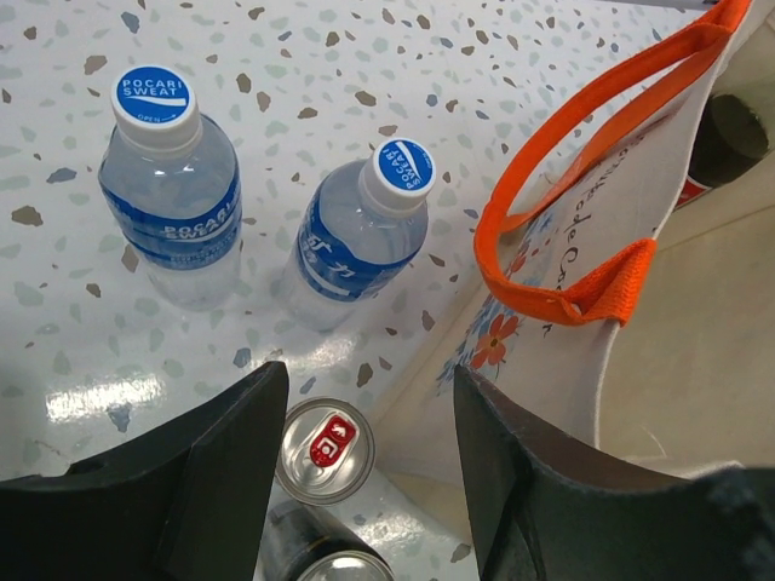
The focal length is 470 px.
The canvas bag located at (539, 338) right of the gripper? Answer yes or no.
Yes.

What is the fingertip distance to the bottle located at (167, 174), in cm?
That's about 12.6 centimetres.

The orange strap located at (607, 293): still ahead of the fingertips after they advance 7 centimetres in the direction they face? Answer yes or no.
No.

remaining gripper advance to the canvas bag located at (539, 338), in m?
0.052 metres ahead.

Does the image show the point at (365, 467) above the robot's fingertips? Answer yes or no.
No.

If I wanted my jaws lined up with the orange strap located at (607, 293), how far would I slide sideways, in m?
Maybe 0.085 metres to the right.

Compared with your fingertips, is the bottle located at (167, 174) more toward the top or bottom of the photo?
The bottle located at (167, 174) is nearer the top of the photo than the fingertips.

